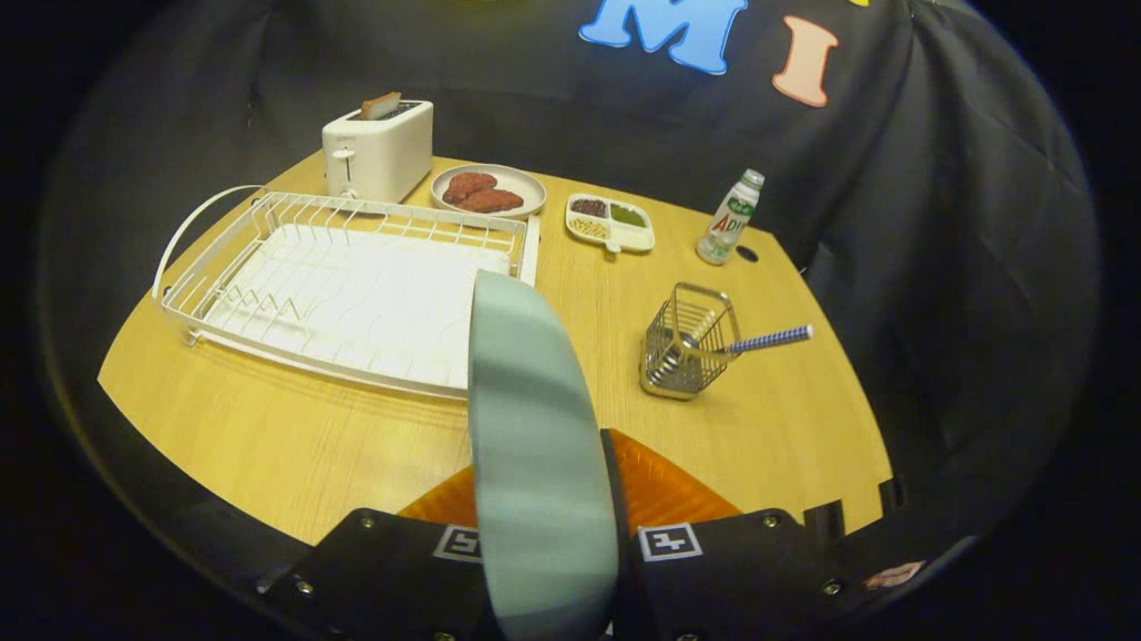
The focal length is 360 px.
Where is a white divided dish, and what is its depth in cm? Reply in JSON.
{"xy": [614, 233], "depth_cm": 59.5}
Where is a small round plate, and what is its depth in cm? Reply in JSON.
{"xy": [515, 181], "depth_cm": 66.4}
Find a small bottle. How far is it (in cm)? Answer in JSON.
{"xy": [737, 208], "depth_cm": 53.7}
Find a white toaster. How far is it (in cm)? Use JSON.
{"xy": [377, 150], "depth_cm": 40.7}
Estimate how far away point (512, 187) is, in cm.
65.9
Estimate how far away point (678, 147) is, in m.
0.79
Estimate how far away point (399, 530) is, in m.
0.06
